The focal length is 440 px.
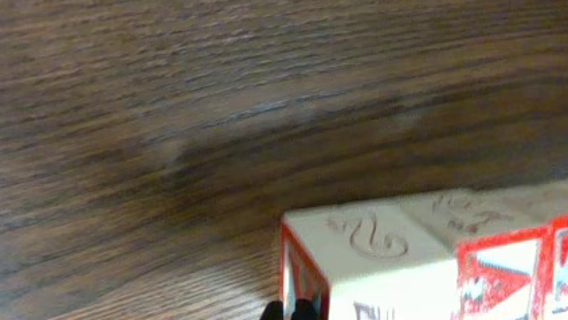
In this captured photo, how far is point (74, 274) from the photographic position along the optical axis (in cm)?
9.1

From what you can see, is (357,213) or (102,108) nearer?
(102,108)

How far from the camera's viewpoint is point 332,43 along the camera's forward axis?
101 mm

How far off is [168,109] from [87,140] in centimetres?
1.6

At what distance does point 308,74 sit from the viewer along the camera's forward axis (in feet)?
0.331

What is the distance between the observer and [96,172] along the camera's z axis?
0.087 meters

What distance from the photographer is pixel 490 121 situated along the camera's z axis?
5.21 inches

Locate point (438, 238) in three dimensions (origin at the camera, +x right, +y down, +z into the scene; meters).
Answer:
(0.036, 0.018, 0.101)

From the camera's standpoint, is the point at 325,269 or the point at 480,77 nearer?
the point at 325,269

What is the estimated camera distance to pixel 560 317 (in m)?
0.112

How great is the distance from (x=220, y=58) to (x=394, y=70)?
0.150 feet

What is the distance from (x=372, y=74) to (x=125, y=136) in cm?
6.0

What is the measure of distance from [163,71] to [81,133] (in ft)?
0.064

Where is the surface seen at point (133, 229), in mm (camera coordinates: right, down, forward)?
(-32, 15, 94)

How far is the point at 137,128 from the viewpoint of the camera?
0.289 feet

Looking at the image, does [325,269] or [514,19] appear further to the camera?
[514,19]

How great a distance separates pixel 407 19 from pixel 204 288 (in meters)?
0.083

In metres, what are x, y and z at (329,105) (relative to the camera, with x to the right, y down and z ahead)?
(0.011, -0.013, 0.106)

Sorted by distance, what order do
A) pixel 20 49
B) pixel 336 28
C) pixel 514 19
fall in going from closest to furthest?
pixel 20 49, pixel 336 28, pixel 514 19

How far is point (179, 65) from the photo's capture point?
0.288 ft

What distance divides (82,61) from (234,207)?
1.76 inches

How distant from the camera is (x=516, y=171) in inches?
5.73

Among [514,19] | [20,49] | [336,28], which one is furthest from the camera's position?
[514,19]
